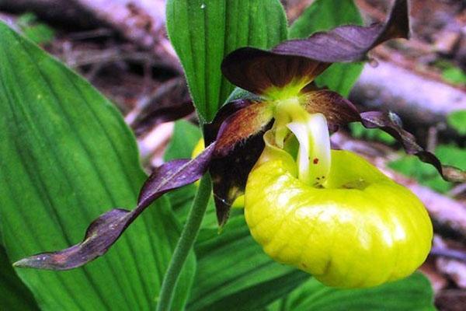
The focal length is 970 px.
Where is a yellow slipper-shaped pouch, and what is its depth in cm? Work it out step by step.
Position in the image: (336, 220)
Edge pixels: (246, 192), (429, 248)
Size in pixels = √((429 - 246)² + (248 - 192)²) = 191 px
Actual size ≈ 3.2 cm
Distance from the camera = focal length × actual size / size in pixels = 970 × 3.2 / 191 = 16.3 cm
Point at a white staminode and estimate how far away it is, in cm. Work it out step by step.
Position in the image: (312, 148)
Edge pixels: (309, 114), (315, 184)
Size in pixels = √((315 - 309)² + (184 - 114)²) = 70 px
Actual size ≈ 1.3 cm
Distance from the camera = focal length × actual size / size in pixels = 970 × 1.3 / 70 = 18.0 cm
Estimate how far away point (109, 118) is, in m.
0.197
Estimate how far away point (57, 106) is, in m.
0.192
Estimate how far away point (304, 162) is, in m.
0.181
